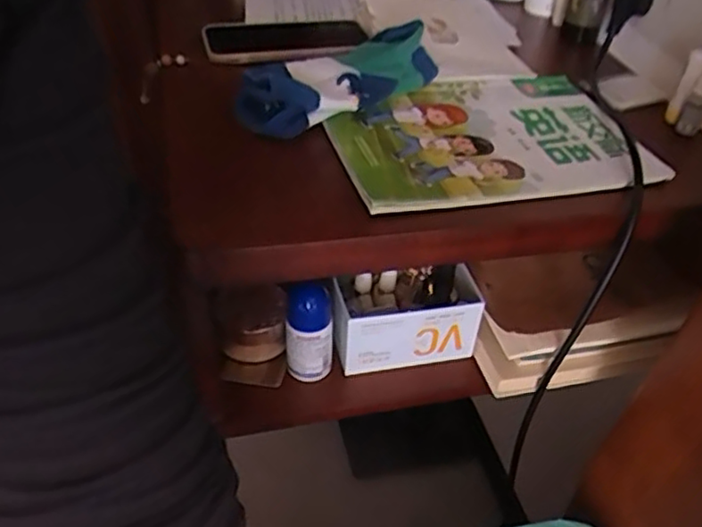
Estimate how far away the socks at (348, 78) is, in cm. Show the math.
Opposite edges: (234, 114), (431, 57)
Real span ≈ 17.9 cm
Span in pixels = √((431 − 234)² + (114 − 57)²) = 205 px
Focal length ≈ 660 px
Depth = focal length × real span ÷ span in pixels = 660 × 17.9 ÷ 205 = 57.6 cm
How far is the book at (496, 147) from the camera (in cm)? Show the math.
Opposite edges: (337, 156), (618, 128)
Real span ≈ 24.4 cm
Span in pixels = √((618 − 337)² + (156 − 128)²) = 282 px
Depth = focal length × real span ÷ span in pixels = 660 × 24.4 ÷ 282 = 57.1 cm
